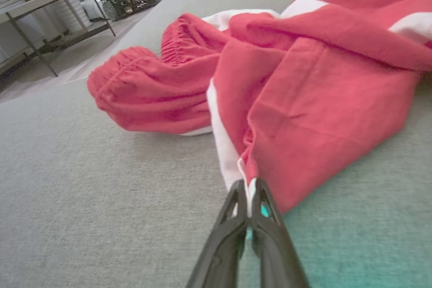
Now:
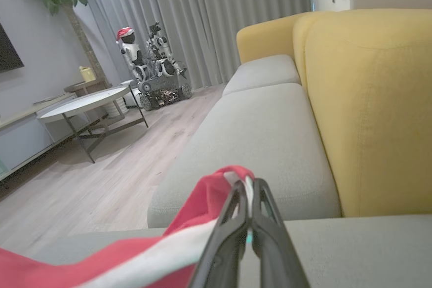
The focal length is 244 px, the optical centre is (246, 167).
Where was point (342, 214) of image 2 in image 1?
hidden
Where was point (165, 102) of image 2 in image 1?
[133, 9]
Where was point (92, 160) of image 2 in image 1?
[55, 74]
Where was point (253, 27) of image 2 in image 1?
out of view
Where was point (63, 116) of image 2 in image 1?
[8, 16]
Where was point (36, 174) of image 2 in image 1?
out of view
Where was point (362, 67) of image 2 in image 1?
out of view
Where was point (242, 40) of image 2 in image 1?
out of view
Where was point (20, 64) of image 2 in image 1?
out of view
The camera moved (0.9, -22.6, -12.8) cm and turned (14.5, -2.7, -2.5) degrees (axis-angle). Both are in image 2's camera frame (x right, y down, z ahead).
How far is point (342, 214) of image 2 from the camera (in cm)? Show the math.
In image 1: hidden, so can't triangulate
Depth by eye ≈ 64.3 cm
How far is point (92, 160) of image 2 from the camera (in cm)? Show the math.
In image 1: (55, 74)
Lens distortion: too large to triangulate
Depth by eye ≈ 205.7 cm
